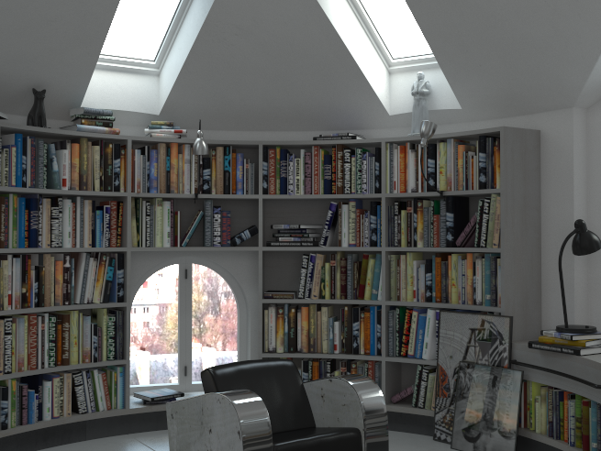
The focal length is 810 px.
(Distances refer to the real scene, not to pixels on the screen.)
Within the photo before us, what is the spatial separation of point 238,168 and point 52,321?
1.66 meters

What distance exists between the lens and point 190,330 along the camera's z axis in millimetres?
6276

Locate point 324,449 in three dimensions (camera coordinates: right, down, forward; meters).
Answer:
(0.11, 1.02, 3.72)

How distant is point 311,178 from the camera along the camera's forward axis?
19.5 feet

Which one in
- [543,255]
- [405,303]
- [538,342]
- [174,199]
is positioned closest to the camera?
[538,342]

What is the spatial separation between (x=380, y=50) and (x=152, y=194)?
1.92 m

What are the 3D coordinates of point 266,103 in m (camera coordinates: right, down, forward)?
(-0.25, -0.90, 6.01)

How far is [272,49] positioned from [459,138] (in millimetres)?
1413

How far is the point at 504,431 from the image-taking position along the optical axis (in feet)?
16.0

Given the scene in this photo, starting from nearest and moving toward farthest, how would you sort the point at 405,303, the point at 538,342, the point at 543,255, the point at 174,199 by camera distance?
the point at 538,342, the point at 543,255, the point at 405,303, the point at 174,199

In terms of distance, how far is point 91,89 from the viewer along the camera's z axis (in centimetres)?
576

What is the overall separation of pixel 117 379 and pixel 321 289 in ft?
5.07

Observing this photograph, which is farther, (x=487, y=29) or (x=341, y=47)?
(x=341, y=47)

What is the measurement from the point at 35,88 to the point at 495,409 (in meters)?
3.58

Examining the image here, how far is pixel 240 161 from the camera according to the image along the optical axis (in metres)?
5.94

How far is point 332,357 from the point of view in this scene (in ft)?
19.2

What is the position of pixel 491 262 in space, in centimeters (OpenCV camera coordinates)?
(124, 24, 522)

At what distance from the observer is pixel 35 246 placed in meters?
5.32

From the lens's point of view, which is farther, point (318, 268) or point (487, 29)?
point (318, 268)

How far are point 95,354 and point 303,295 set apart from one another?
4.88 feet

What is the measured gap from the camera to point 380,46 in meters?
5.77

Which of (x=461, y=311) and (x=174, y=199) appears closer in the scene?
(x=461, y=311)

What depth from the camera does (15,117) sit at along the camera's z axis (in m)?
5.52
